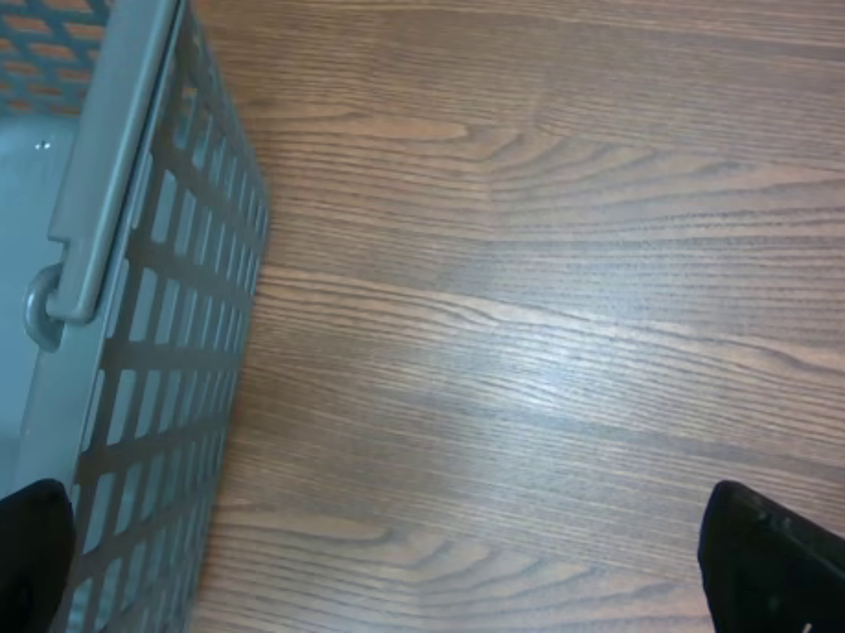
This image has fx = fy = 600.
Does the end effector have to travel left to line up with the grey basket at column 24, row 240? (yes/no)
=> yes
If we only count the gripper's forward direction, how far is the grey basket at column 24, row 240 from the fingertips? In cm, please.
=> about 34.4 centimeters
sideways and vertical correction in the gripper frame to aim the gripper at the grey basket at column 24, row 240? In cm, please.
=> left: 26.1 centimeters, down: 7.9 centimeters
